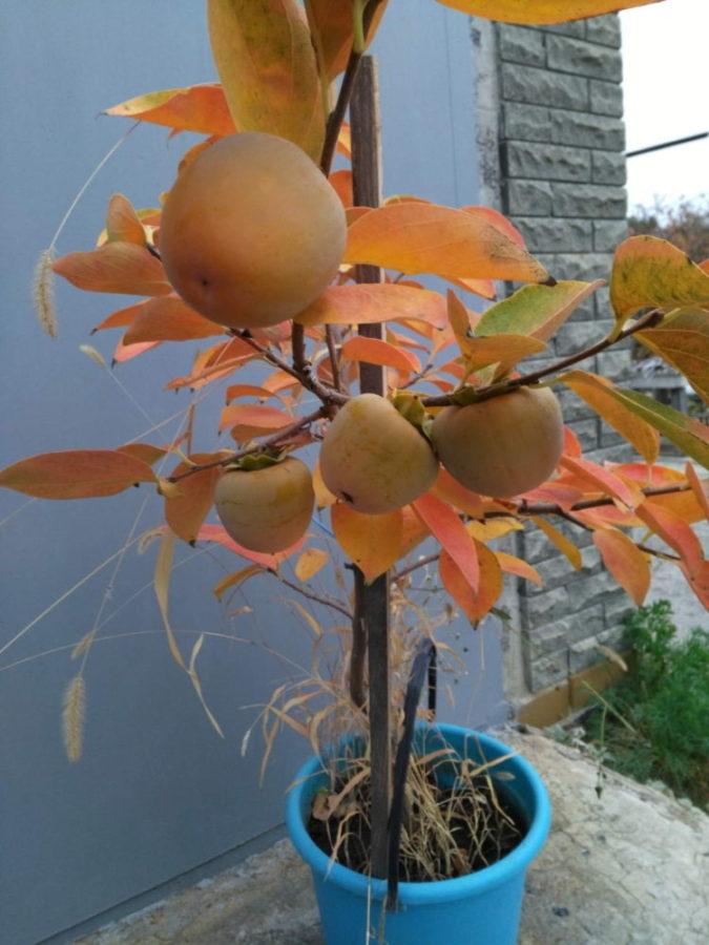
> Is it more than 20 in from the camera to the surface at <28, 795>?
Yes.
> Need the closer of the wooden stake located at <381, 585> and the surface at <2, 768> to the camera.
wooden stake located at <381, 585>
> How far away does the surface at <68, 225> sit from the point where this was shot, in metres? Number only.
1.109
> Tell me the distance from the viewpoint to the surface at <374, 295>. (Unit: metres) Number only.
0.558
